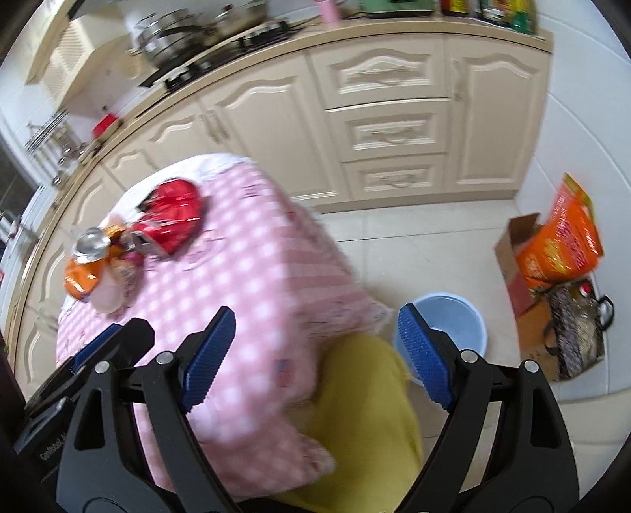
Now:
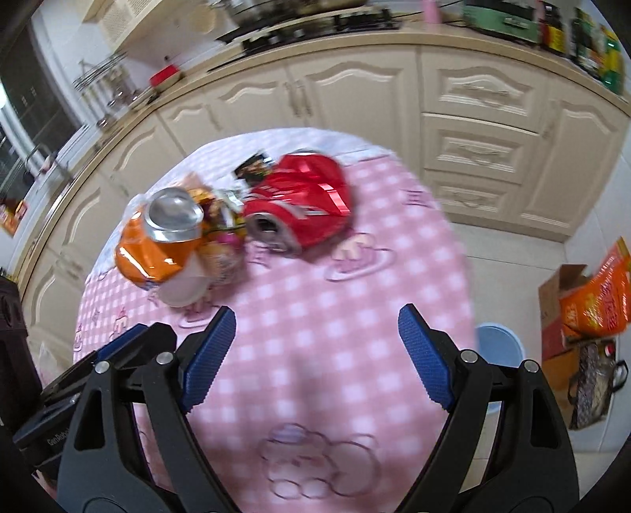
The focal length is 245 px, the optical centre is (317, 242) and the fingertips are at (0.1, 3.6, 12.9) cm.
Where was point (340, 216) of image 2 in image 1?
[187, 222]
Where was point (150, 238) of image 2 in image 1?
[78, 263]
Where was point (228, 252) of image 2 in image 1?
[128, 264]
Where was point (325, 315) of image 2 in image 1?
[181, 296]
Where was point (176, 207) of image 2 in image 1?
[88, 240]
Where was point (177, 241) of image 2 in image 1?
[92, 261]
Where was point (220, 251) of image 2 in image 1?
[120, 264]
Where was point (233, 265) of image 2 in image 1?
[132, 274]
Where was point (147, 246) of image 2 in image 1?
[80, 271]
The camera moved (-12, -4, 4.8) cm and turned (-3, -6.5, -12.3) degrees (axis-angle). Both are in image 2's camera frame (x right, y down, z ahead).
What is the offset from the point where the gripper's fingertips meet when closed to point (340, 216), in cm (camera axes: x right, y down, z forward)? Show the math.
Match in image 1: (187, 222)
Lens distortion: too large to triangulate
Depth ≈ 19.7 cm
Right of the camera = (x - centre x) · depth / focal length = (340 - 317) · 19.7 / 245 = 1.8 cm
Down from the camera = (y - centre y) · depth / focal length = (216 - 242) · 19.7 / 245 = -2.1 cm
Offset = (right, down, depth) - fingertips = (1.8, -2.1, 19.7) - (0.1, 3.6, 12.9) = (1.7, -5.7, 6.8) cm
Between the fingers? no
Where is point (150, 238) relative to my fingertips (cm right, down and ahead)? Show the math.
Match in image 1: (78, 263)
Lens distortion: too large to triangulate
Depth ≈ 15.5 cm
Right of the camera ≈ -12.8 cm
Down from the camera ≈ -0.3 cm
Offset = (right, down, depth) - fingertips = (-12.8, -0.3, 15.5) - (0.1, 3.6, 12.9) = (-12.9, -3.9, 2.6) cm
Between the fingers? no
